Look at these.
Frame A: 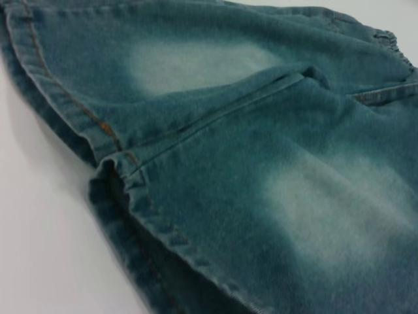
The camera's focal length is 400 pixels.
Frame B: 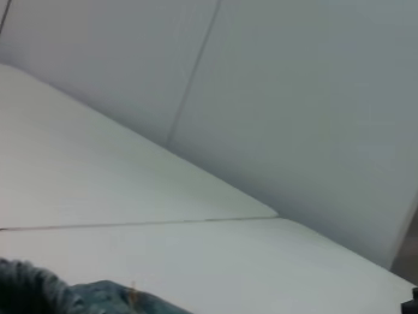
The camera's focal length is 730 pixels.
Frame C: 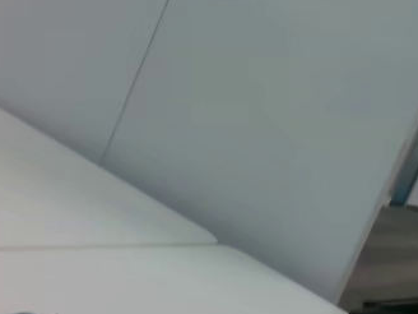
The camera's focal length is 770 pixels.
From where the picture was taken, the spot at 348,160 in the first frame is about 34.5 centimeters away.
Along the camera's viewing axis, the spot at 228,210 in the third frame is 101.4 centimeters out.
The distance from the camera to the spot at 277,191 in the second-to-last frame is 102.4 centimeters.
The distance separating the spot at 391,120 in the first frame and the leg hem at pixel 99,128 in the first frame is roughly 29.5 centimeters.
